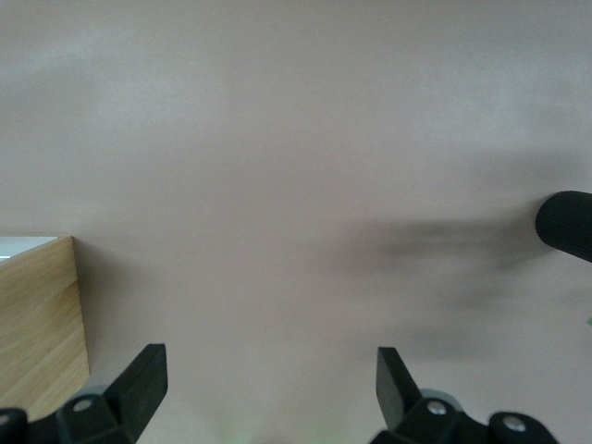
which is nearer, point x=481, y=362 or the cabinet at x=38, y=323
The cabinet at x=38, y=323.
How far back from the lens is point x=9, y=208? Measure in cm.
55.7 cm.
How far from the camera would you say point x=513, y=317 is? Measure in cm.
62.2 cm.
How far away from the viewer does point x=377, y=67 sit? Measure in cm.
52.4 cm.
What distance is point x=228, y=320 from the camera at? Measure in cm.
61.1 cm.
